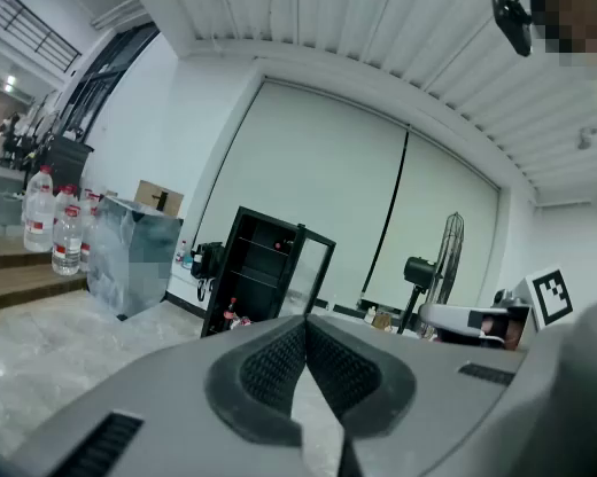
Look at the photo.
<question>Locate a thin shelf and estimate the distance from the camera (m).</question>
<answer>(254,278), 1.24 m</answer>
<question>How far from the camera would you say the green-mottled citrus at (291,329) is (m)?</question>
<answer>The camera can't see the green-mottled citrus from here.</answer>
